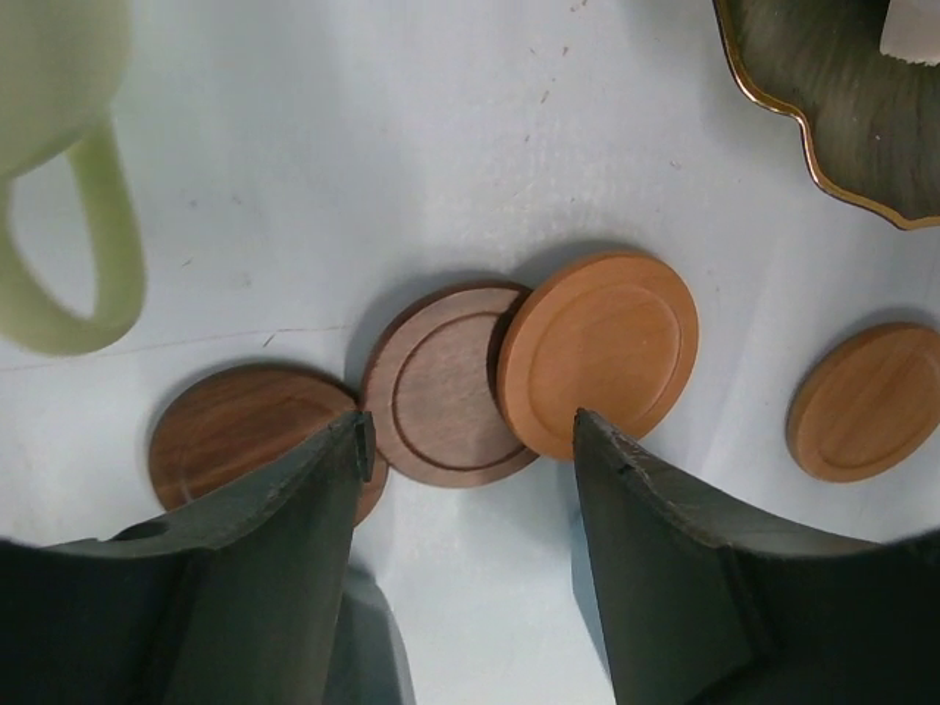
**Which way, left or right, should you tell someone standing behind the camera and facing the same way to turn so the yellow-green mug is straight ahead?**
Left.

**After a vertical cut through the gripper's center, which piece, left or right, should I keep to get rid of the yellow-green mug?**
Right.

